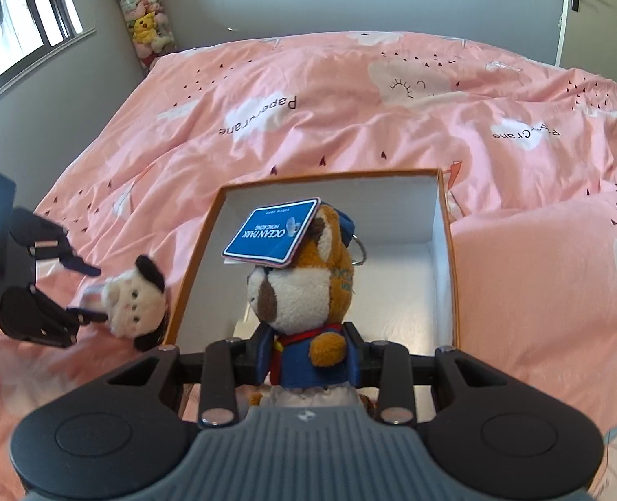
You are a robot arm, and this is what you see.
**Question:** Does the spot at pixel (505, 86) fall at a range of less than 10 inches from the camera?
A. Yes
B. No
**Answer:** B. No

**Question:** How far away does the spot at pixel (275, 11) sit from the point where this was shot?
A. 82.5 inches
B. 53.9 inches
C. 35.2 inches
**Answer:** B. 53.9 inches

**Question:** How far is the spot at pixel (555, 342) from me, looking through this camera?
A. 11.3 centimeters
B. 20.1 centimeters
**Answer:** B. 20.1 centimeters

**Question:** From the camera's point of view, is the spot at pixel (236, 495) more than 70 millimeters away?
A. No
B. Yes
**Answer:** A. No

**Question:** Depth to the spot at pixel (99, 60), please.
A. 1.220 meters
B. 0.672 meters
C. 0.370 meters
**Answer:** A. 1.220 meters

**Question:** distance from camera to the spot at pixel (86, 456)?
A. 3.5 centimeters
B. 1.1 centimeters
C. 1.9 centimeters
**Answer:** A. 3.5 centimeters

